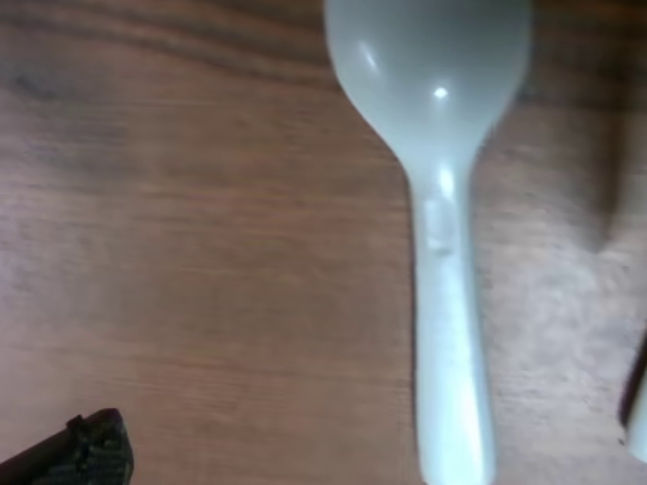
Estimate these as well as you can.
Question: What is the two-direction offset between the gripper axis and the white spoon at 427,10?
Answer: Right by 0.7 cm and up by 7.0 cm

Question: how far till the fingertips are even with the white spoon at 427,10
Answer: Approximately 2.0 cm

